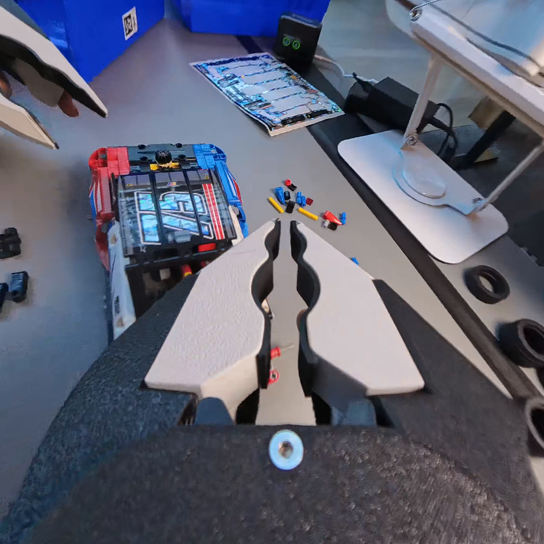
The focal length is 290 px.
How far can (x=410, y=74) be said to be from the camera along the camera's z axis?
7.386 feet

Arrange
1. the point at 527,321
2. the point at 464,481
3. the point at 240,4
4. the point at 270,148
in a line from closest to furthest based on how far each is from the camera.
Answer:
the point at 464,481 → the point at 527,321 → the point at 270,148 → the point at 240,4

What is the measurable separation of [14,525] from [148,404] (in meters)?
0.023

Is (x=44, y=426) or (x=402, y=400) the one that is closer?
(x=402, y=400)

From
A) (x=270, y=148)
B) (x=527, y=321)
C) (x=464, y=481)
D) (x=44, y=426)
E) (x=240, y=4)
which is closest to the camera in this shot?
(x=464, y=481)

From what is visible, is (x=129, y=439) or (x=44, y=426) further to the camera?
(x=44, y=426)

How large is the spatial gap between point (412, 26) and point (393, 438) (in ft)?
1.225

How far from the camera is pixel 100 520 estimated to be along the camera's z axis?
0.153ft

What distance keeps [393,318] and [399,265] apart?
0.251 m

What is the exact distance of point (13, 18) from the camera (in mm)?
218

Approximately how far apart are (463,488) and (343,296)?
50mm

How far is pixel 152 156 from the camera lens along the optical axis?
256 mm

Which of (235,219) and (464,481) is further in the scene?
(235,219)

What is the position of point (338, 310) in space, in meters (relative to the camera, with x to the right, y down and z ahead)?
(0.020, 0.011, 0.083)

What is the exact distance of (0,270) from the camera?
232 millimetres

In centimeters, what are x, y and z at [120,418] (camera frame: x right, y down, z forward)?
(-3.0, 2.9, 6.2)

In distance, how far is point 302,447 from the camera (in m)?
0.053

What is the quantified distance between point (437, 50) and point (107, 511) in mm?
393

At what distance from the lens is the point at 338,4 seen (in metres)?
2.840

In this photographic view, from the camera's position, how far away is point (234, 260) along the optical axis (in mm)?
104

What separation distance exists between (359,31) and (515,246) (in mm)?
3218

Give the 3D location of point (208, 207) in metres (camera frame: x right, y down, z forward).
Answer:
(-0.045, -0.049, 0.210)

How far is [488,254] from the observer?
0.342 metres
